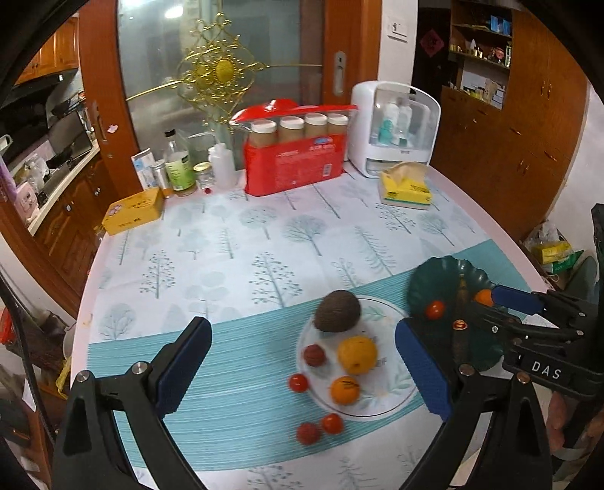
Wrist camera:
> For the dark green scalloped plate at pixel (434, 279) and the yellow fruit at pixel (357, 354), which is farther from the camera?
The dark green scalloped plate
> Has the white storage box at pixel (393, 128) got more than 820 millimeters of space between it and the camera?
No
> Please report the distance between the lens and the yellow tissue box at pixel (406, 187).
Approx. 518 millimeters
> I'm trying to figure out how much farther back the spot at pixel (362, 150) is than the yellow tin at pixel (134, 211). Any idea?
Approx. 97 millimeters
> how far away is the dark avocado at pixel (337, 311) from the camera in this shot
Approx. 302 millimeters
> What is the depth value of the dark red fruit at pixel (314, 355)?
Approx. 286 millimeters
